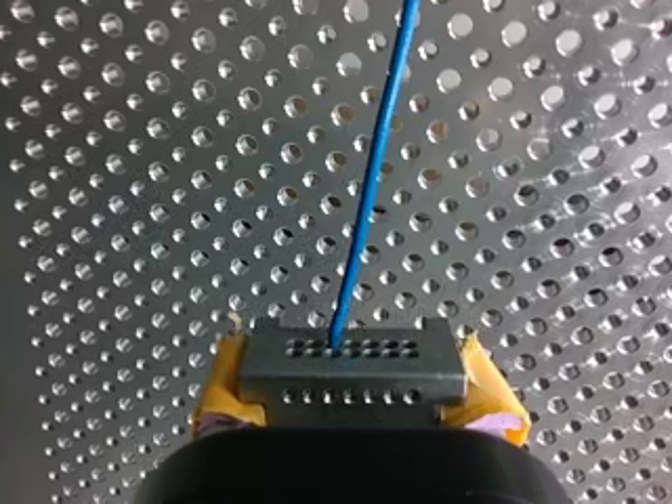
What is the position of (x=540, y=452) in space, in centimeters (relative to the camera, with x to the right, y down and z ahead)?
(10.3, 10.1, 31.5)

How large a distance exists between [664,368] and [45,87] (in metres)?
0.303

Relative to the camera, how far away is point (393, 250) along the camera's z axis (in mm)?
284

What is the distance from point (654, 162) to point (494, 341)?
0.102 m

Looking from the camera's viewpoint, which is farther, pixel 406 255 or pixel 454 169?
pixel 406 255

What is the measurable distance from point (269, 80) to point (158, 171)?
0.069m

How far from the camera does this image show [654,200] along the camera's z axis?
0.832ft

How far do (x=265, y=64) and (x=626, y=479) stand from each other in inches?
10.36

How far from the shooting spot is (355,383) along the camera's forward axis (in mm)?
114

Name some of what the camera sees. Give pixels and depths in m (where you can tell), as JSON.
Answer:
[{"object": "grey connector", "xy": [353, 364], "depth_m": 0.116}, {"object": "blue cable", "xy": [372, 177]}]

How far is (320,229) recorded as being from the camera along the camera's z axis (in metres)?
0.286

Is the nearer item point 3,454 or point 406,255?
point 406,255

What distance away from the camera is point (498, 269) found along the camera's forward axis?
0.913ft

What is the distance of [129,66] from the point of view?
10.65 inches

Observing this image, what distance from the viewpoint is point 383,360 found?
11.7 cm

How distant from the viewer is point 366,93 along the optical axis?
25.9 cm

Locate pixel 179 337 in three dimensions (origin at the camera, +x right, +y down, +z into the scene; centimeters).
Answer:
(-8.2, 4.5, 33.0)

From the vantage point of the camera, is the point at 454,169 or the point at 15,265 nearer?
the point at 454,169
